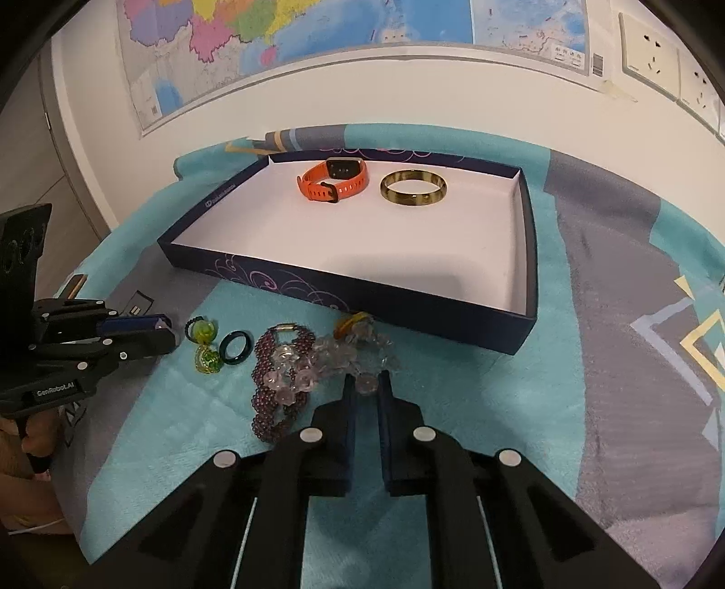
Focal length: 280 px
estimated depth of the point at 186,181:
42.0 centimetres.
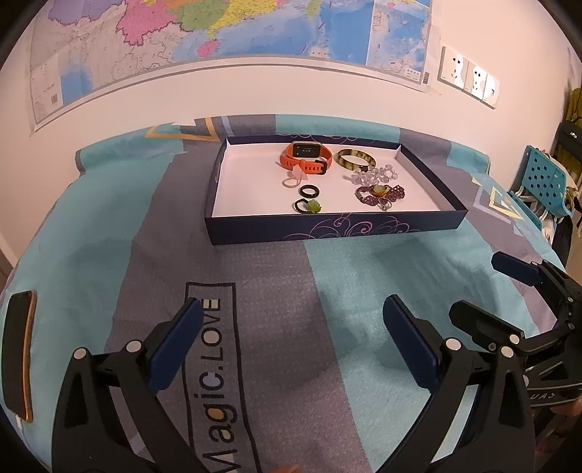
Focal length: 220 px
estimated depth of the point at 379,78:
32.5 centimetres.
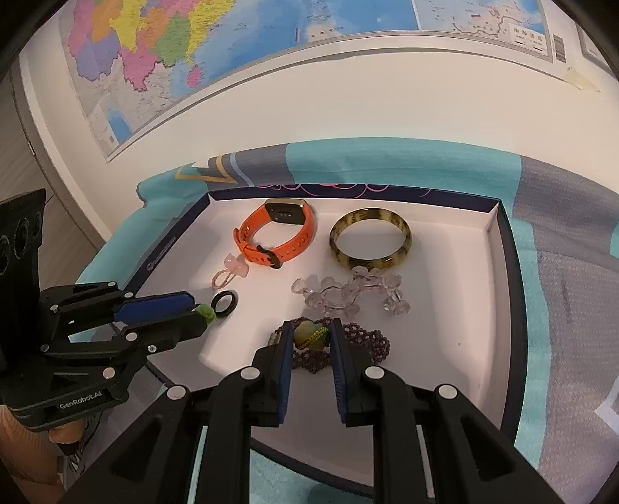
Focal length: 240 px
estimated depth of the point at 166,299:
14.2 centimetres.
